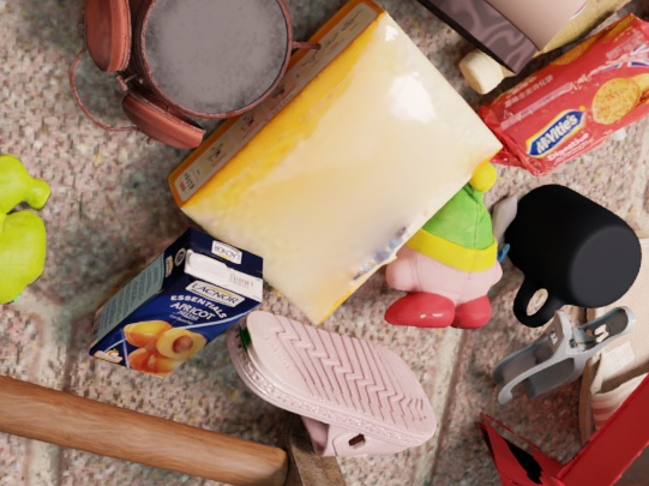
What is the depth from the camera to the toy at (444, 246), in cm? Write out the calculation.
Edge pixels: (484, 161), (451, 327)
True size across the line of sight ≈ 13.6 cm
Apparent size = √((484 − 451)² + (327 − 161)²) = 169 px
Focal length ≈ 1100 px
Depth = focal length × true size / apparent size = 1100 × 13.6 / 169 = 88.5 cm
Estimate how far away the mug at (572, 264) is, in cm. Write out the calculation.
Edge pixels: (542, 185), (541, 326)
True size across the line of sight ≈ 12.0 cm
Apparent size = √((542 − 541)² + (326 − 185)²) = 141 px
Depth = focal length × true size / apparent size = 1100 × 12.0 / 141 = 93.6 cm
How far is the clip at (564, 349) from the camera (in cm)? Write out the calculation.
Edge pixels: (504, 403), (616, 306)
True size across the line of sight ≈ 12.9 cm
Apparent size = √((616 − 504)² + (403 − 306)²) = 148 px
Depth = focal length × true size / apparent size = 1100 × 12.9 / 148 = 95.9 cm
